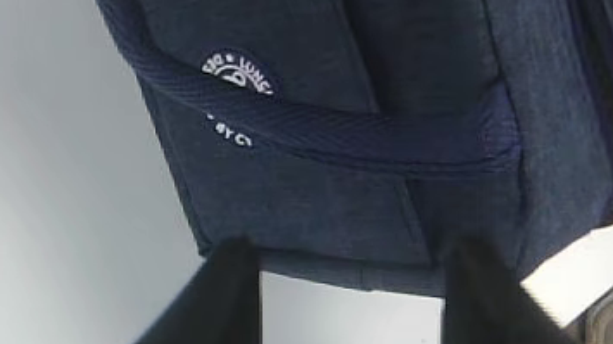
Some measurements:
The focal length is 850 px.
Tell me whether the zipper at [598, 44] sits left of the fingers.
[A] No [B] Yes
A
How far to go forward till I'm level with the zipper at [598, 44]?
[A] 4.5 inches [B] 32.6 inches [C] 8.7 inches [D] 16.8 inches
A
